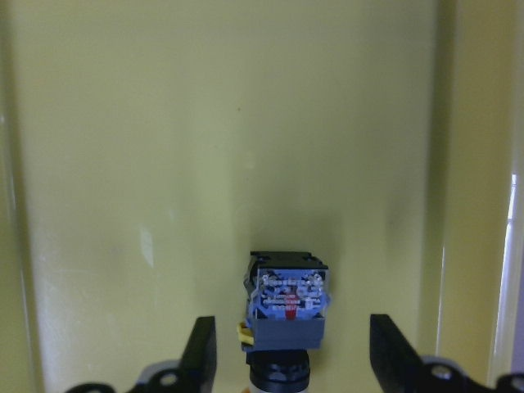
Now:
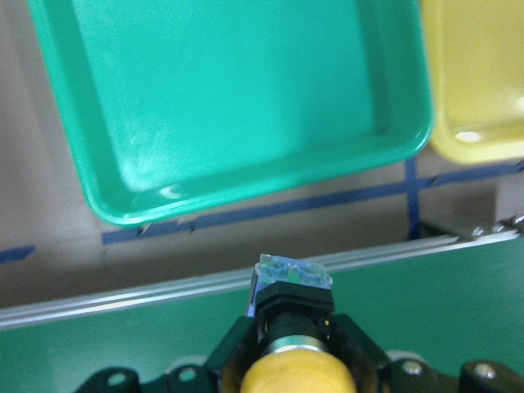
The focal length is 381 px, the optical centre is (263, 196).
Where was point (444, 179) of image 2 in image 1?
out of view
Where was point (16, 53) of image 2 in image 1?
out of view
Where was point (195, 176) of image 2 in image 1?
out of view
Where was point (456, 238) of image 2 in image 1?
out of view
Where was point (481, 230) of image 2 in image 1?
out of view
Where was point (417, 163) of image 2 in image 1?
out of view
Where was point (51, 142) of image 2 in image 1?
out of view
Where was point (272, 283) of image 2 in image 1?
moved
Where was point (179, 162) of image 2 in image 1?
out of view
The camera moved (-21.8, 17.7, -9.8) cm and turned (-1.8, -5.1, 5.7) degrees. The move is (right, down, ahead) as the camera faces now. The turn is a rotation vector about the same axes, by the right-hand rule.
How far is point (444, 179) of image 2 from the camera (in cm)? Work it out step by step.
Match in image 1: out of view, so can't triangulate
Estimated depth ≈ 31.0 cm
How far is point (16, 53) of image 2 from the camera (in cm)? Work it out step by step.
Match in image 1: out of view, so can't triangulate
Estimated depth ≈ 26.9 cm
